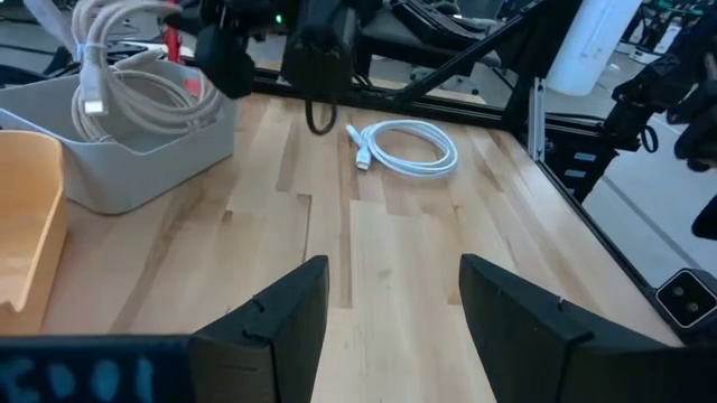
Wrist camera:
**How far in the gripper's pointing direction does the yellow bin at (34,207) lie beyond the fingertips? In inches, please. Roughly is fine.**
Approximately 8 in.

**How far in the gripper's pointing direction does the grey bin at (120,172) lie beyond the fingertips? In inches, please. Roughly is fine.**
Approximately 8 in.

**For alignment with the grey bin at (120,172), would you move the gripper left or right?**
Left, I think.

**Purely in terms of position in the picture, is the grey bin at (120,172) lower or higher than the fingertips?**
In the picture, the grey bin at (120,172) appears higher than the fingertips.

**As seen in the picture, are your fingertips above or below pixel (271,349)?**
In the picture, the fingertips are above pixel (271,349).

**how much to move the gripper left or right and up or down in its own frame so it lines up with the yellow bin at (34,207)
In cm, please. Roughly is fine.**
Go 29 cm to the left and 5 cm down.

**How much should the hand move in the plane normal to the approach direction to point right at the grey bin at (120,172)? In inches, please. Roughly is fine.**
Aligning the claw with the grey bin at (120,172) in the gripper's frame takes 9 in to the left and 1 in down.

